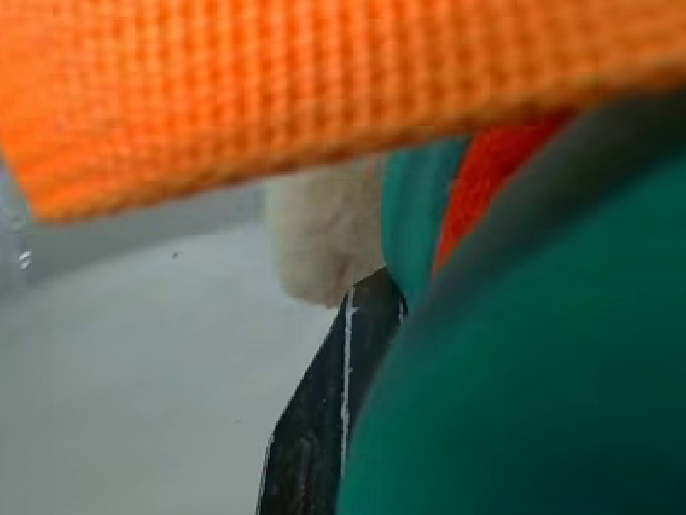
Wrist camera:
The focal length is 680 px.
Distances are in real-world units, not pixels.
est. distance the point at (280,476) to the point at (125,364) ... 26 cm
the point at (294,447) distance to camera ... 7 cm
d(the point at (174,340), the point at (285,486)) ... 26 cm
farthest of the point at (285,486) and the point at (125,364) ... the point at (125,364)
closer: the point at (640,260) or the point at (174,340) ... the point at (640,260)
the point at (331,445)–the point at (640,260) distance ... 4 cm
the point at (331,445) depth ... 7 cm
